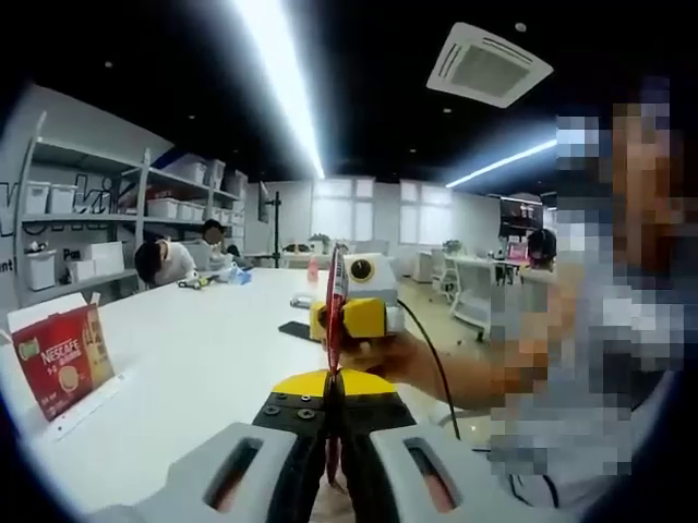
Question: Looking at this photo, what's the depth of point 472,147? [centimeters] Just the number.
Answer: 294.4

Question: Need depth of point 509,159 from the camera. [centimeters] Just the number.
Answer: 279.2

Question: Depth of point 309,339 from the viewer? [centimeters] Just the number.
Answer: 61.9

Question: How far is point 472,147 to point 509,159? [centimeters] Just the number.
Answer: 72.2

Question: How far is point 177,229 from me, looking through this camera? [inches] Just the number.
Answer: 110.2

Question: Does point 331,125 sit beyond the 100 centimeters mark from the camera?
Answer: yes

